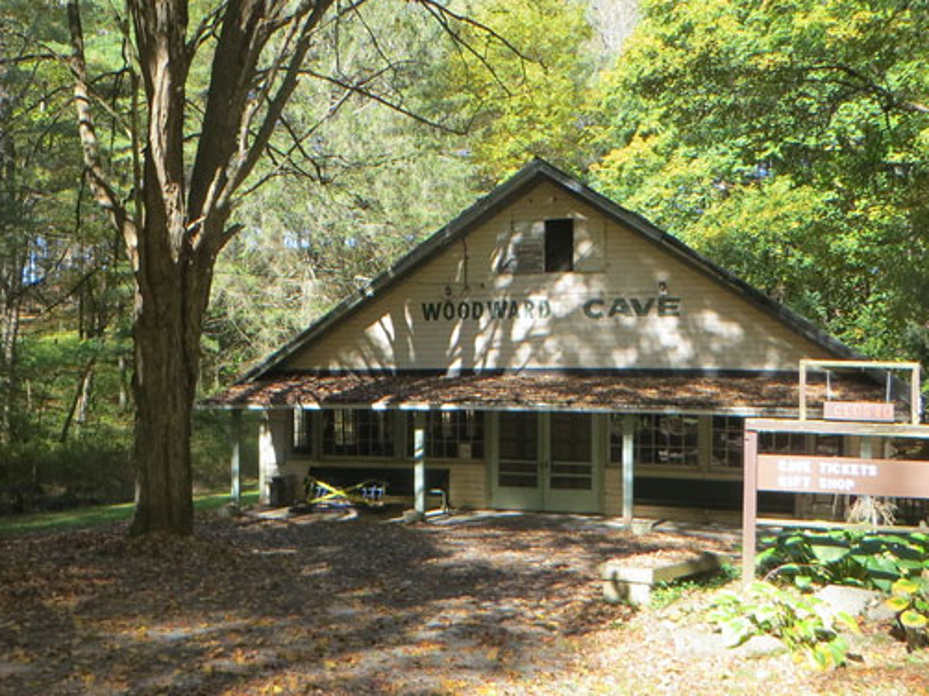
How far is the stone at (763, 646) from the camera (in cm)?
675.4
